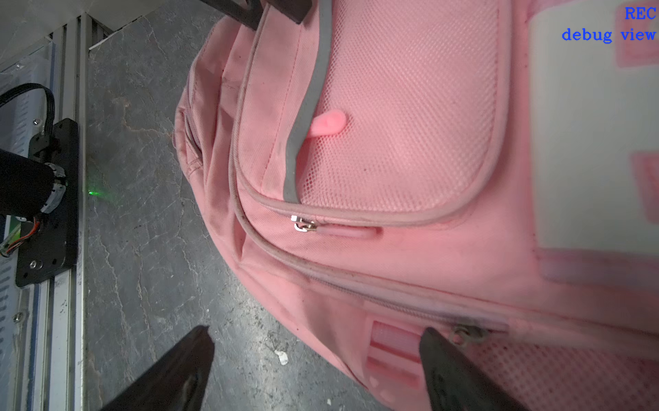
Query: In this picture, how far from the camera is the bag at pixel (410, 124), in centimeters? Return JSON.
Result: {"estimate_cm": 11.3}
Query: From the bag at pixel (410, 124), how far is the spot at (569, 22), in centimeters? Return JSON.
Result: {"estimate_cm": 7.1}
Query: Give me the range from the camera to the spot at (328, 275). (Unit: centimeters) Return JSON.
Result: {"estimate_cm": 12.0}
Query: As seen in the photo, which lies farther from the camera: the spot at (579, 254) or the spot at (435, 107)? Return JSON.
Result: {"estimate": "spot at (435, 107)"}
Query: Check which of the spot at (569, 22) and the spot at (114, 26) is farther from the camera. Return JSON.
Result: {"estimate": "spot at (114, 26)"}
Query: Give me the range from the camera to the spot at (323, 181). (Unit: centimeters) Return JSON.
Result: {"estimate_cm": 12.6}
